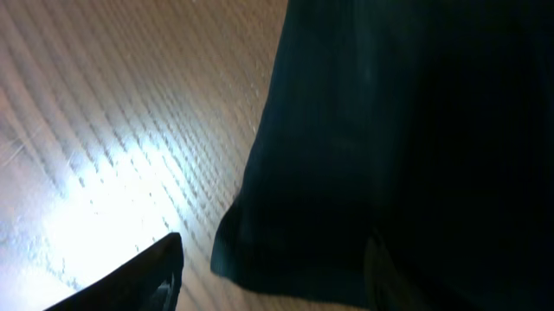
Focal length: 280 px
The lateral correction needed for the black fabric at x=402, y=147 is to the right.
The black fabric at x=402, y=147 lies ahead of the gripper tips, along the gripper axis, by 4.2 centimetres.
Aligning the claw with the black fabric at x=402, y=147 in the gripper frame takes 5.6 centimetres right and 2.3 centimetres up.
